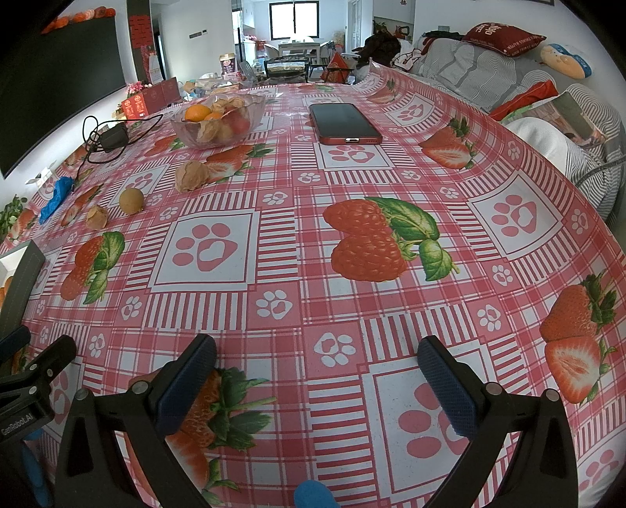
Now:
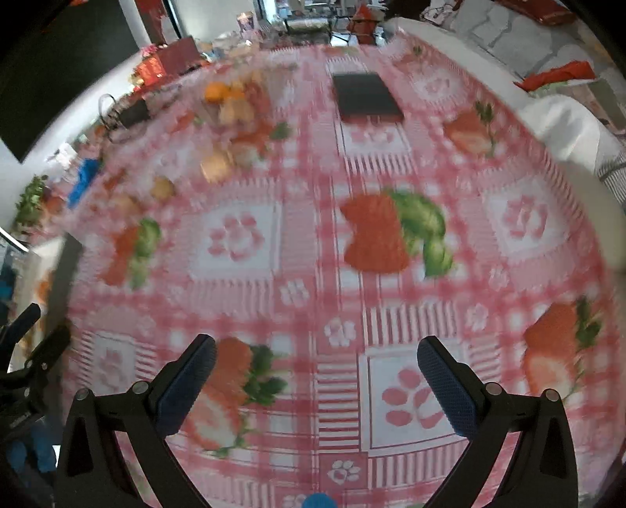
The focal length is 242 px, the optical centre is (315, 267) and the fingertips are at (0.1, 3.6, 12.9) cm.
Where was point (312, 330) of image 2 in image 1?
[298, 346]
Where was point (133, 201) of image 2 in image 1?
[102, 215]
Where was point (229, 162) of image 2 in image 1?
[204, 178]
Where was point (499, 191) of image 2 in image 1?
[485, 196]
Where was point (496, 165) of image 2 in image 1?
[478, 173]
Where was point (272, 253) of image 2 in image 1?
[247, 262]
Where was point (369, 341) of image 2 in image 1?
[373, 355]
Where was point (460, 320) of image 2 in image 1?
[473, 323]
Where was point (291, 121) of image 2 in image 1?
[269, 142]
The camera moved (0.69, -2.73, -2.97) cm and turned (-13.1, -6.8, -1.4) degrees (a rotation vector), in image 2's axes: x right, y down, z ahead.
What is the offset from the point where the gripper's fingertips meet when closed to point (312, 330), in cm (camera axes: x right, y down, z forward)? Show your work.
In image 1: (298, 346)
Lens distortion: small
Corrected for the turn = (298, 346) rotated by (13.1, 6.8, 1.4) degrees = (326, 288)
Shift in y = 288 - 330 = -42 px
Pixels from centre = 288 - 267 = 21 px
Depth = (focal length * move down - pixels from centre * move ahead) / shift = (242 * (-2.73) - 21 * (-2.97)) / (-42) = (-660.66 - (-62.37)) / (-42) = -598.29 / (-42) = 14.2 cm
Right of the camera ≈ -0.2 cm
Down from the camera ≈ 3.9 cm
Offset = (right, down, depth) - fingertips = (-0.2, 3.9, 14.2) - (0.1, 3.6, 12.9) = (-0.3, 0.3, 1.3) cm
Between the fingers? maybe
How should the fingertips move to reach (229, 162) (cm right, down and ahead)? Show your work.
In image 1: (204, 178)
Lens distortion: noticeable, but triangulation still works here
Corrected for the turn = (204, 178) rotated by (13.1, 6.8, 1.4) degrees = (229, 112)
Shift in y = 112 - 162 = -50 px
Pixels from centre = 112 - 267 = -155 px
Depth = (focal length * move down - pixels from centre * move ahead) / shift = (242 * (-2.73) - (-155) * (-2.97)) / (-50) = (-660.66 - 460.35) / (-50) = -1121.01 / (-50) = 22.4 cm
Right of the camera ≈ -8.9 cm
Down from the camera ≈ -10.9 cm
Offset = (right, down, depth) - fingertips = (-8.9, -10.9, 22.4) - (0.1, 3.6, 12.9) = (-9.0, -14.5, 9.5) cm
Between the fingers? no
